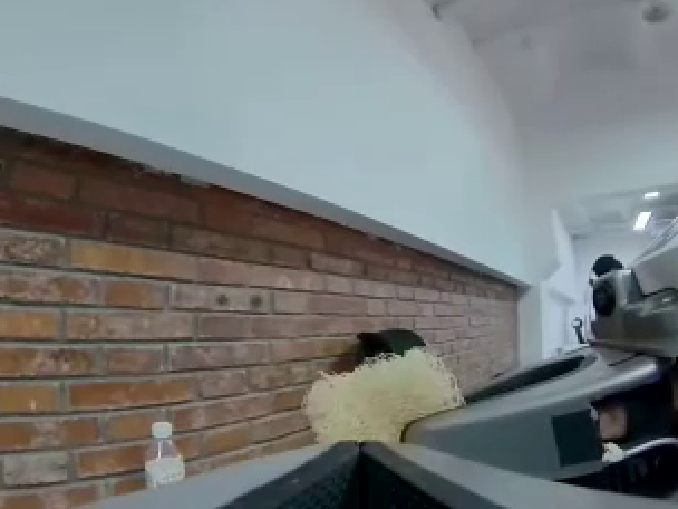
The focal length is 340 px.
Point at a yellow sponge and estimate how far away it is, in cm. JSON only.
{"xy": [371, 402], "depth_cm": 13.9}
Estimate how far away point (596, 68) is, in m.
2.250
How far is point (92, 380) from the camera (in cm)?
45.9
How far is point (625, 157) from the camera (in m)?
2.241
